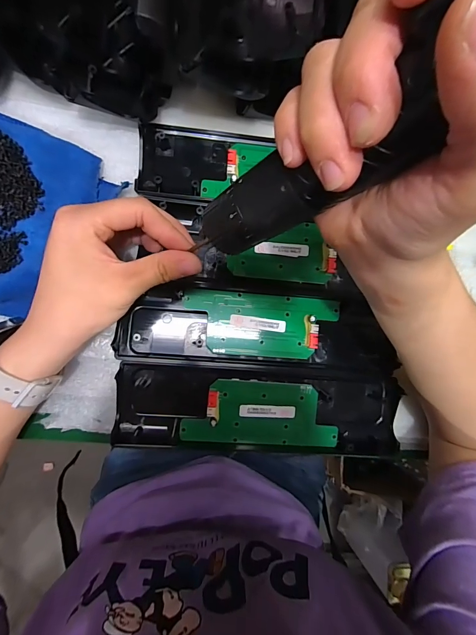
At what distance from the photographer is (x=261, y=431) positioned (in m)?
0.291

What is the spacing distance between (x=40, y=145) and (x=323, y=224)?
10.08 inches

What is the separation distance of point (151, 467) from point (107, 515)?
0.071m

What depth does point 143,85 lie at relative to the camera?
264mm

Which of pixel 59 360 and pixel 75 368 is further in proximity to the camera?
pixel 75 368

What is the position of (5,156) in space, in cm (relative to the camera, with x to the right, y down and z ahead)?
(-18.8, -13.1, 27.0)

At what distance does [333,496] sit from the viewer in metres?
1.080

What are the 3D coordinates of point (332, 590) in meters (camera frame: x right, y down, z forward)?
(0.070, 0.202, 0.246)

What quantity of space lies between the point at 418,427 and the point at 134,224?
30.7 cm

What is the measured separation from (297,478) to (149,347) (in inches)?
12.23

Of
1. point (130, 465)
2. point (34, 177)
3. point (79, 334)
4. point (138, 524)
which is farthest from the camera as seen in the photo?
point (130, 465)

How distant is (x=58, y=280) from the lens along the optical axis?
0.656 feet

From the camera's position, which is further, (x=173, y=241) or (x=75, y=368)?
(x=75, y=368)

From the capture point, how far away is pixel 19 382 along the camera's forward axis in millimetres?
217

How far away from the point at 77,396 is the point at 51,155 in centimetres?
20.4

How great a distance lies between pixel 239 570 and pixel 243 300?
0.213 meters

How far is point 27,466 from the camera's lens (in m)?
0.988

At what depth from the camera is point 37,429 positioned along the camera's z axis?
0.283m

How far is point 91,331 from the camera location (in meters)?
0.213

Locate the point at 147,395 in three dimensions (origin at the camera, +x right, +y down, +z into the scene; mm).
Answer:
(-78, 67, 286)

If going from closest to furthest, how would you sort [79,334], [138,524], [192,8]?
[79,334] < [192,8] < [138,524]

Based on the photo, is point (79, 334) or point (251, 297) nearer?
point (79, 334)

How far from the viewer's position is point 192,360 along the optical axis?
0.951 feet
